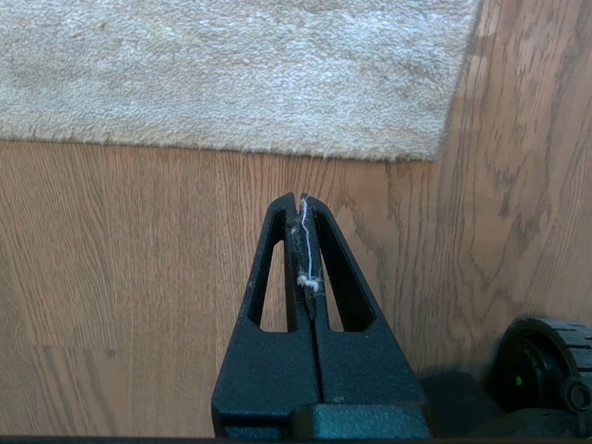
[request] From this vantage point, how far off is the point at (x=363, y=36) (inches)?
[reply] Looks like 15 inches.
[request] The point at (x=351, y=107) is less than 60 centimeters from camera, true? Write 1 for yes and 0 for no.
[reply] 1
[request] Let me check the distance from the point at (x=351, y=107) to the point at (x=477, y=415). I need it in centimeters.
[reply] Approximately 35 centimeters.
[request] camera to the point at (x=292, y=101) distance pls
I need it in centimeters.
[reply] The camera is 40 centimeters from the point at (x=292, y=101).
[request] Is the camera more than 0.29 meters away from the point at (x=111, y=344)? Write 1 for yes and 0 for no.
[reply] 1
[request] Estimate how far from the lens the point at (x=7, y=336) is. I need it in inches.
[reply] I'd estimate 20 inches.
